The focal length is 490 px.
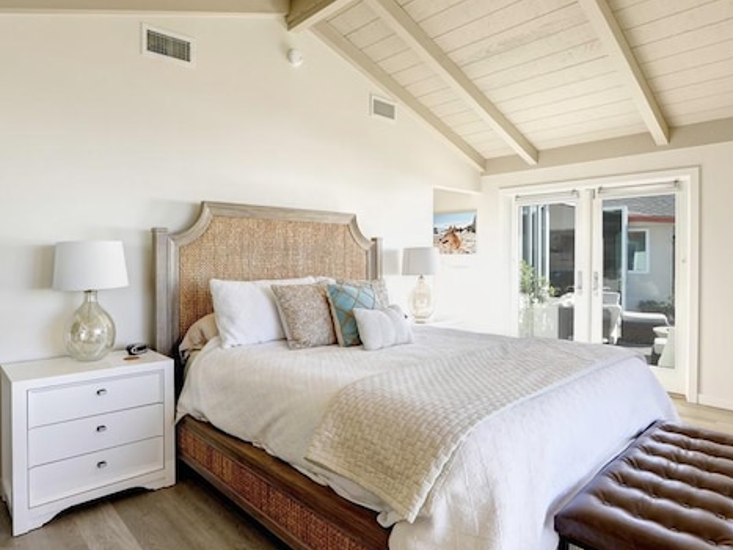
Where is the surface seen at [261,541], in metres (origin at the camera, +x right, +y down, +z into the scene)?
(-0.45, 1.14, 2.12)

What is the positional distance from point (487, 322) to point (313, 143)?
2884mm

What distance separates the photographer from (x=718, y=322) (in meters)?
4.11

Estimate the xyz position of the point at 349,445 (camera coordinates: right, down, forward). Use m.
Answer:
(-0.06, 0.57, 1.68)

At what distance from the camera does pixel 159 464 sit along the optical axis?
2.54 meters

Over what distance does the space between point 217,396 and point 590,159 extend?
3.97 metres

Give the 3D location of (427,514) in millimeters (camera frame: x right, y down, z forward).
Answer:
(169, 673, 1424)

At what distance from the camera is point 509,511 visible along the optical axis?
1427 millimetres

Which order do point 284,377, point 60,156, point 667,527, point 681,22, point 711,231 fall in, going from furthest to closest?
point 711,231
point 681,22
point 60,156
point 284,377
point 667,527

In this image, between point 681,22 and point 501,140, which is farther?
point 501,140

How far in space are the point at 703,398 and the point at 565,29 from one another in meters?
3.12

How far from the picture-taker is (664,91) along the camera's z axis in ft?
12.3

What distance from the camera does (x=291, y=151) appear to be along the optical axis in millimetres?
3681

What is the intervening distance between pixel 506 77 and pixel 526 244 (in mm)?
2132

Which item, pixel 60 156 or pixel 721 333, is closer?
pixel 60 156

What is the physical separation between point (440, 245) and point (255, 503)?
3.88m

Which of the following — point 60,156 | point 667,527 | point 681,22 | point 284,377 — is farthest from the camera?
point 681,22

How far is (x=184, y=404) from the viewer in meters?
2.60

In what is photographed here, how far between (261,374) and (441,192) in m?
4.07

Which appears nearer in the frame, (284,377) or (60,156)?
(284,377)

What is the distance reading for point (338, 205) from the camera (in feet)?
13.2

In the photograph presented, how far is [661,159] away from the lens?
14.1 ft

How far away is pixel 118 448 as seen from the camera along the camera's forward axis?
7.87 ft
